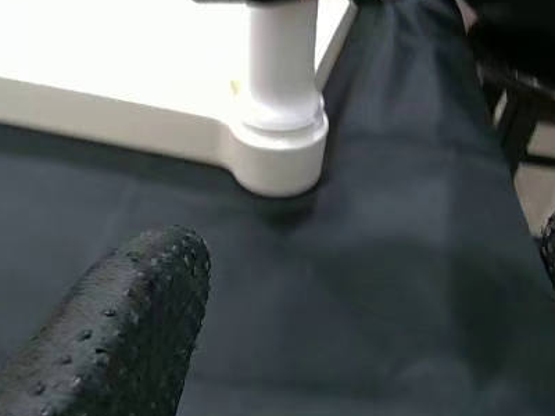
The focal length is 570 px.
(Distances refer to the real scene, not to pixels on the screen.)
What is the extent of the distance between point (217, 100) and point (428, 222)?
0.163m

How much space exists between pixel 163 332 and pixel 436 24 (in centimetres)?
61.9

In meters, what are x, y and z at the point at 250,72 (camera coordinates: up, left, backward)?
(0.083, 0.016, -0.346)

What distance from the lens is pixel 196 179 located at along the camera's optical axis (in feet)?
1.242

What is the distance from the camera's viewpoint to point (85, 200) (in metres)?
0.358

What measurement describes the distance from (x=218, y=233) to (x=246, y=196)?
0.126ft

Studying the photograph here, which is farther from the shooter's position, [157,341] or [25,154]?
[25,154]

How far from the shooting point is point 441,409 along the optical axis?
0.857 ft

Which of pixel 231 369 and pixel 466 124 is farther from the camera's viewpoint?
pixel 466 124

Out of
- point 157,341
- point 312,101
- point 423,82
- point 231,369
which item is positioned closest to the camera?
point 157,341

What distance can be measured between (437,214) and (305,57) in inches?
5.25

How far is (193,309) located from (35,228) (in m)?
0.277

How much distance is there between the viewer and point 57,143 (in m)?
0.401

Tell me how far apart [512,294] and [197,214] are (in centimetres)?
19.6

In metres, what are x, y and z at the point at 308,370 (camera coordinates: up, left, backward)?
(-0.081, -0.016, -0.276)

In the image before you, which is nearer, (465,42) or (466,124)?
(466,124)

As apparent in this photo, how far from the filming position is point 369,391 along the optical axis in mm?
268

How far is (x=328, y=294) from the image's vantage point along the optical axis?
310mm

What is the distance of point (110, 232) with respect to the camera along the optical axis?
339 mm

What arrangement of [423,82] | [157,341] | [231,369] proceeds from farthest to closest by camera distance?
[423,82], [231,369], [157,341]

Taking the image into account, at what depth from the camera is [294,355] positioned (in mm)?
282

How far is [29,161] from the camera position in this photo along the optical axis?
0.384 meters

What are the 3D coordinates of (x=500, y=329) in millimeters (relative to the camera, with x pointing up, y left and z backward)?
(-67, -121, -292)
